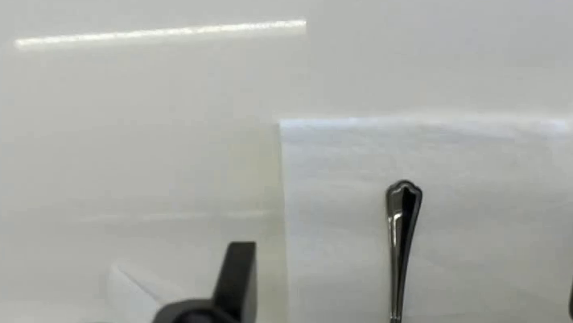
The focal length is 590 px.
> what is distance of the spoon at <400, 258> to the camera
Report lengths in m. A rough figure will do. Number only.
0.34
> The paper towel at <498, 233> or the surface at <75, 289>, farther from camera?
surface at <75, 289>
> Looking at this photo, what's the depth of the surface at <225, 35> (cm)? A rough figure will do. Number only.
31
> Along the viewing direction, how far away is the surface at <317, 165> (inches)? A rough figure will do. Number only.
13
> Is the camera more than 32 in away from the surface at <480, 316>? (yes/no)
No
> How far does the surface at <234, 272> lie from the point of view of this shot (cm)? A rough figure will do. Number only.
14
